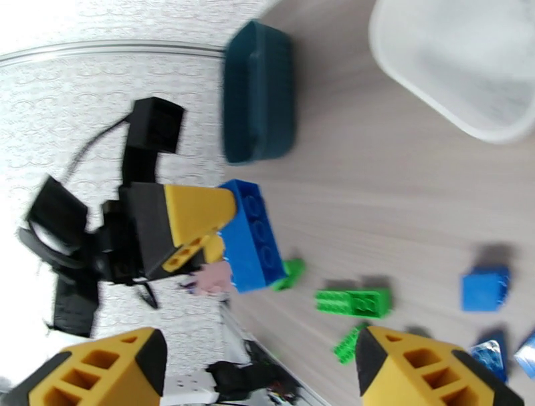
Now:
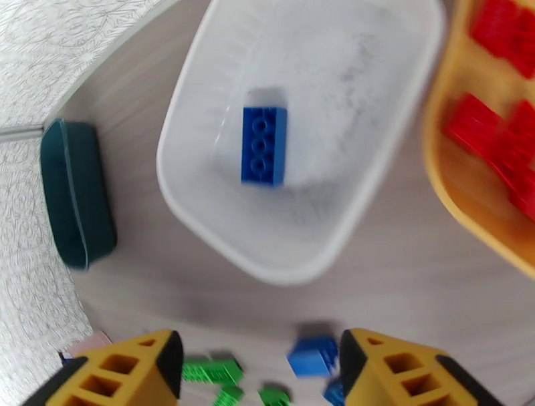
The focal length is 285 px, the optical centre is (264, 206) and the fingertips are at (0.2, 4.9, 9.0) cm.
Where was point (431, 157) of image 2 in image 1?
out of view
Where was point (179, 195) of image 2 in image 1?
[392, 56]
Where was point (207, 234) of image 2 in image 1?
[420, 91]
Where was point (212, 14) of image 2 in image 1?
out of view
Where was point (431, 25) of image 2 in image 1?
out of view
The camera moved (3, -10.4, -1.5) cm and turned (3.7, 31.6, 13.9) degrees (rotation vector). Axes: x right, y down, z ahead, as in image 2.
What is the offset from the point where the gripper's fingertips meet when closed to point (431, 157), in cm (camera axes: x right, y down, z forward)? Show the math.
Match in image 1: out of view, so can't triangulate
Depth by eye ≈ 13.1 cm
Right of the camera ≈ 9.0 cm
Down from the camera ≈ -2.7 cm
Offset = (right, down, depth) - fingertips = (9.0, -2.7, 13.1) - (0.2, 4.9, 9.0) = (8.8, -7.6, 4.1) cm
Between the fingers? no
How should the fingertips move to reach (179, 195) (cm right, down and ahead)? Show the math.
Match in image 1: (392, 56)
Lens distortion: too large to triangulate
Depth by eye ≈ 22.8 cm
Right of the camera ≈ -7.1 cm
Down from the camera ≈ -0.9 cm
Offset = (right, down, depth) - fingertips = (-7.1, -0.9, 22.8) - (0.2, 4.9, 9.0) = (-7.3, -5.8, 13.8) cm
Between the fingers? no
